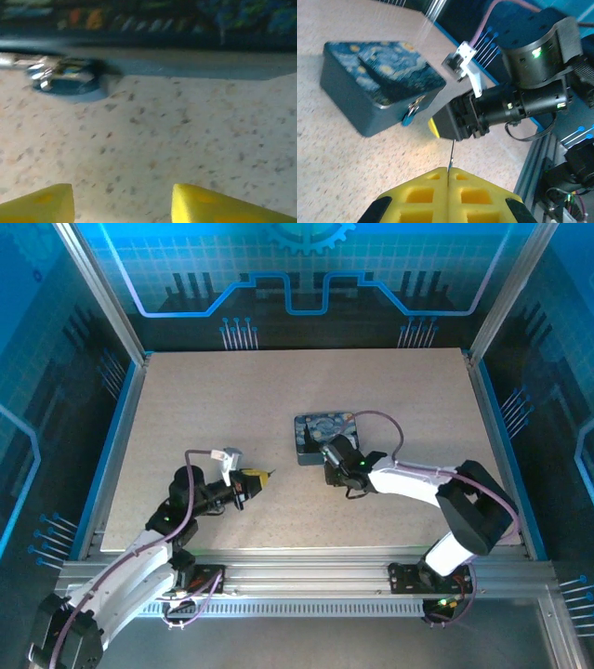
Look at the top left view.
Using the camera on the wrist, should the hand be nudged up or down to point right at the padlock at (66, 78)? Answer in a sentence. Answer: That's a move up.
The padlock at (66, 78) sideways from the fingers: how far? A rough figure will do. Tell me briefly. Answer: 17 mm left to line up with the padlock at (66, 78).
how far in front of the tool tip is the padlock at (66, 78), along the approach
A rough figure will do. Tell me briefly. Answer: Roughly 13 mm ahead of the tips.
